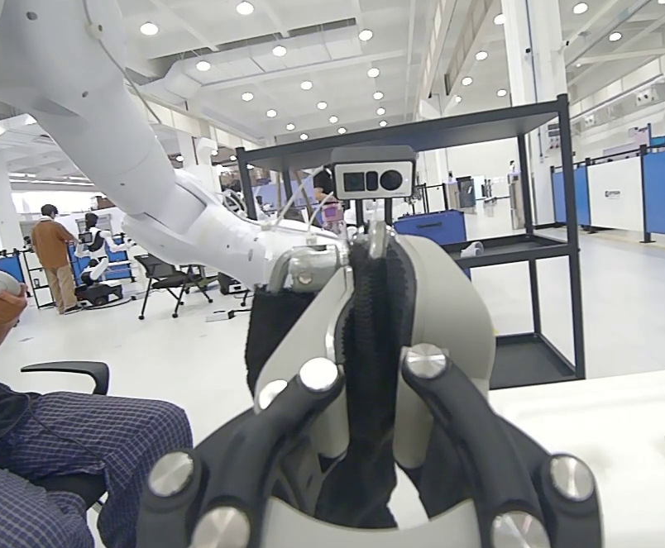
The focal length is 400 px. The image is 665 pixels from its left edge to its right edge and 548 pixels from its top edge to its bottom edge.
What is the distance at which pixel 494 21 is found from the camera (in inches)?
166.82

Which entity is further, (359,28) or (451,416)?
(359,28)

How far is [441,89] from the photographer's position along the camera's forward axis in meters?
5.720

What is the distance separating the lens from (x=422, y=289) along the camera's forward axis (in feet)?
0.330

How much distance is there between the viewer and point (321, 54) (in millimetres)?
5891

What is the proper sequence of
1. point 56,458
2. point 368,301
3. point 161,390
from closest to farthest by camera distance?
point 368,301 → point 56,458 → point 161,390

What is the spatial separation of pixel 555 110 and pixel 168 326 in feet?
10.788

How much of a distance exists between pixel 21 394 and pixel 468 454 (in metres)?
1.087

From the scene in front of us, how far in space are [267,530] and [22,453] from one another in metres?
0.980

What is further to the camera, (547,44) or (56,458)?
(547,44)

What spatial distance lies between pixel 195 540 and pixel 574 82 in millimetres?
6638

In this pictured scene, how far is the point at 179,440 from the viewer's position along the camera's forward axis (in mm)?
854

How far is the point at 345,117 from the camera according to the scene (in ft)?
20.739

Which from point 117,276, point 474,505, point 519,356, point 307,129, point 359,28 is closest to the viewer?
point 474,505

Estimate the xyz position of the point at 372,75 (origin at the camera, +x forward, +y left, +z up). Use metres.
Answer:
(6.038, -0.555, 3.059)

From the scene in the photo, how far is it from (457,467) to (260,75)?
22.706ft

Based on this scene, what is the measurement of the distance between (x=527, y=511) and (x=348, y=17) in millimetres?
6359

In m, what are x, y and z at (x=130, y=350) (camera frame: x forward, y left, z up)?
(2.943, 1.428, -0.537)

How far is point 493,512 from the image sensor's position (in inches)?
2.35

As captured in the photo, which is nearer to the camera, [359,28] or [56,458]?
[56,458]

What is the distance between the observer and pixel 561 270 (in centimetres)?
302.4

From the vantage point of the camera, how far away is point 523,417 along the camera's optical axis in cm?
43.6

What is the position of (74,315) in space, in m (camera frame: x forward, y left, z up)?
(4.392, 2.687, -0.435)
